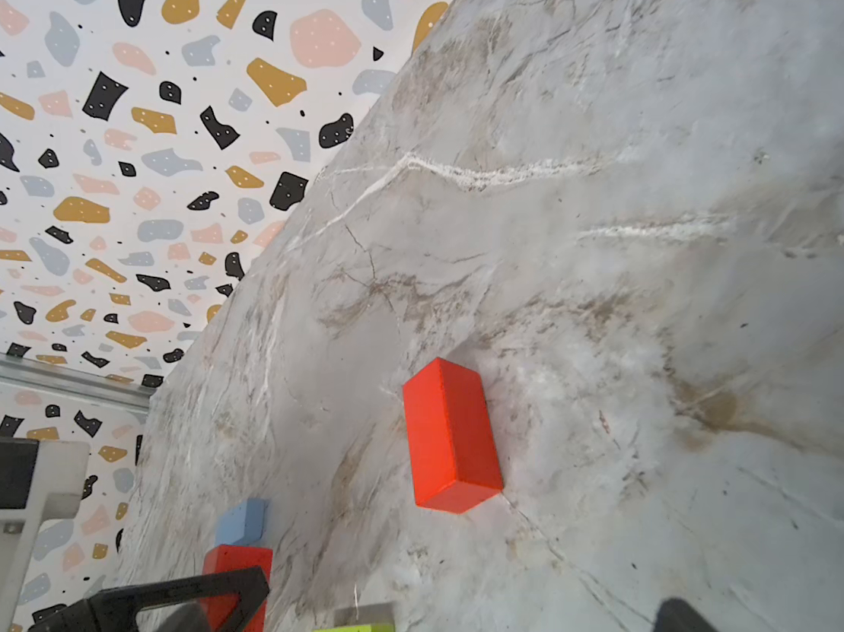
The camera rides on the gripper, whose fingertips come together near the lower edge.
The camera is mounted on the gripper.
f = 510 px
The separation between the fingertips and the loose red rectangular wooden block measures thirteen centimetres.
